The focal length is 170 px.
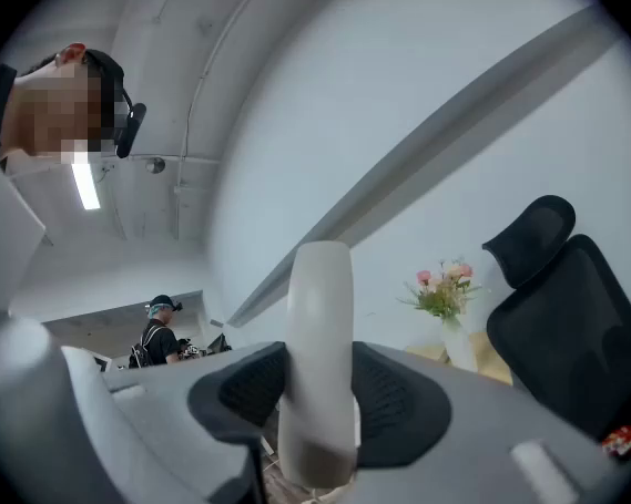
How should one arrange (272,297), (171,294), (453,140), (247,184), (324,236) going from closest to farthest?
(453,140)
(324,236)
(247,184)
(272,297)
(171,294)

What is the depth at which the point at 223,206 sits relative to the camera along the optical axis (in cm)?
180.8

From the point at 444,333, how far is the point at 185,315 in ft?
19.997

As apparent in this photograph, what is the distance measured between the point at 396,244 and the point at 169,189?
284.1 centimetres

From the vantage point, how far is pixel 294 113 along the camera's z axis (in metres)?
0.858

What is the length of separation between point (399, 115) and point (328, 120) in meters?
0.350

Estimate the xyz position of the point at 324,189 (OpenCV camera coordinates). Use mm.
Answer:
(42, -297, 775)

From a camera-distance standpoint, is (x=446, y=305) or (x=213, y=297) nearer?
(x=446, y=305)

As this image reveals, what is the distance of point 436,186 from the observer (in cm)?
59.8

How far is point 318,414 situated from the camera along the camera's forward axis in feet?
0.276

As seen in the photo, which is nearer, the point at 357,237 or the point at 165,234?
the point at 357,237

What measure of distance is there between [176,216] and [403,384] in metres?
3.161

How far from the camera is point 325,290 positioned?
11.7 cm

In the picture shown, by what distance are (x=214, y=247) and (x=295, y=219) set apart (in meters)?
1.883

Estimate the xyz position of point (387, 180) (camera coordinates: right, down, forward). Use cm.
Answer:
(34.5, -35.1, 74.1)

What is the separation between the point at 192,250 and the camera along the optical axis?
273.2cm

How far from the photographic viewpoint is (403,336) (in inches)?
28.74

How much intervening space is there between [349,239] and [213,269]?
2415 millimetres

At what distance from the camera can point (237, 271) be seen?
1.666 m

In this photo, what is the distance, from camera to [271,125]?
103.1cm

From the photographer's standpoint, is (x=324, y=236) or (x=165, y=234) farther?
(x=165, y=234)

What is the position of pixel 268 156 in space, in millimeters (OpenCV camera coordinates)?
(-325, -669, 1072)

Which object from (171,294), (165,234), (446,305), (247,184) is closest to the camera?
(446,305)
